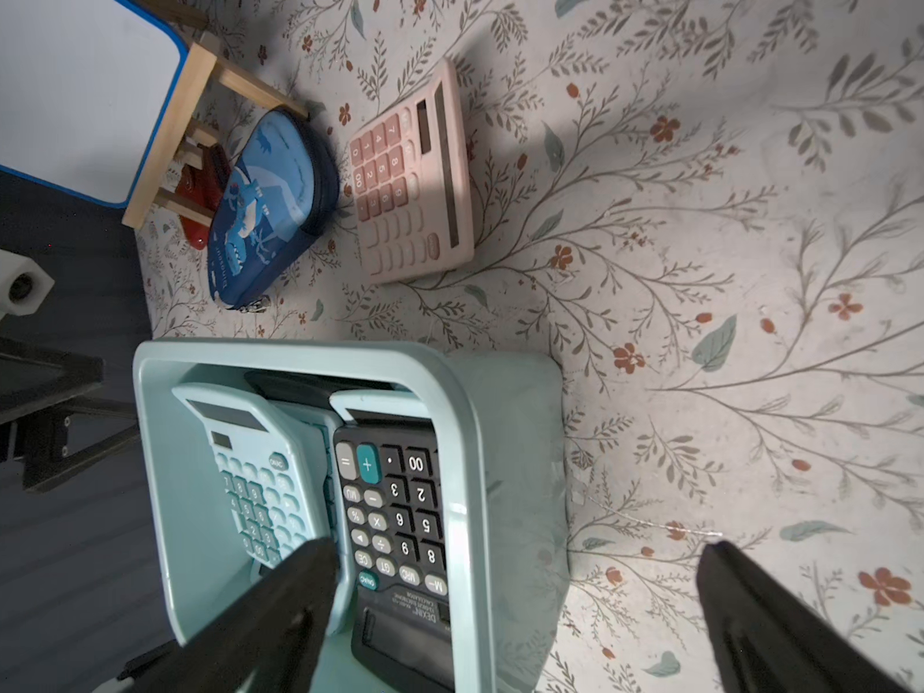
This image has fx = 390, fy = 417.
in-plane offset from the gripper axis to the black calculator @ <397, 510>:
Left by 7.6cm / down by 10.3cm
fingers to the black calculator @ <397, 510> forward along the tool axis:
10.4cm
